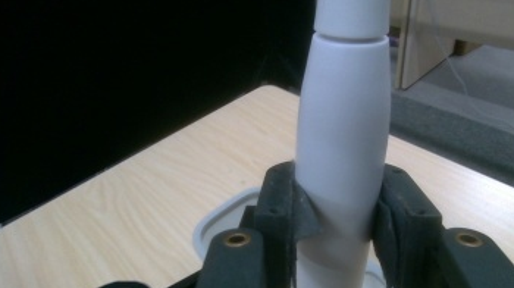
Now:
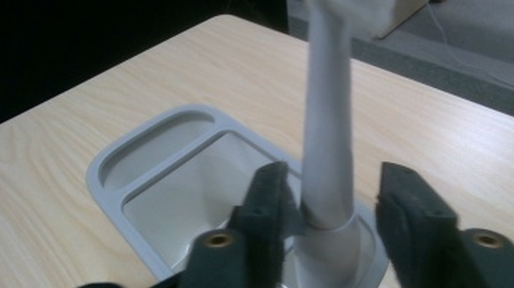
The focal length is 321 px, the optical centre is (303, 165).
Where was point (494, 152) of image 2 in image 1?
[497, 220]
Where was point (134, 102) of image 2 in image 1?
[196, 162]
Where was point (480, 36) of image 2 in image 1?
[502, 88]
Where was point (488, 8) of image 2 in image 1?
[509, 61]
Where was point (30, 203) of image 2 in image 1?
[118, 246]
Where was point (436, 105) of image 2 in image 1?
[448, 175]
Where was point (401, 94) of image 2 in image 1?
[418, 164]
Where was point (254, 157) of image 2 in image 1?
hidden
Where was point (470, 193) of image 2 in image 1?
hidden
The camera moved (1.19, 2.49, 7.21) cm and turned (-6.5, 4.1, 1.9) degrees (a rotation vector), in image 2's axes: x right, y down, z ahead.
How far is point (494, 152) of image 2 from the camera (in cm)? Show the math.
Match in image 1: (497, 220)
Lens distortion: small
Without the rotation = (497, 220) rotated by (6.5, -4.1, -1.9) degrees = (466, 176)
Disparity in x = 466 - 494 = -28 px
Pixels from centre = 466 - 303 = 163 px
Depth = (focal length · move right - pixels from centre · move ahead) / disparity = (321 · 1.19 - 163 · 7.21) / (-28) = (381.99 - 1175.23) / (-28) = -793.24 / (-28) = 28.3 cm
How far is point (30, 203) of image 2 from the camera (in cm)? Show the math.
Match in image 1: (118, 246)
Lens distortion: small
Without the rotation = (118, 246) rotated by (6.5, -4.1, -1.9) degrees = (93, 217)
Disparity in x = 93 - 30 = 63 px
Pixels from centre = 93 - 303 = -210 px
Depth = (focal length · move right - pixels from centre · move ahead) / disparity = (321 · 1.19 - (-210) · 7.21) / 63 = (381.99 - (-1514.1)) / 63 = 1896.09 / 63 = 30.1 cm
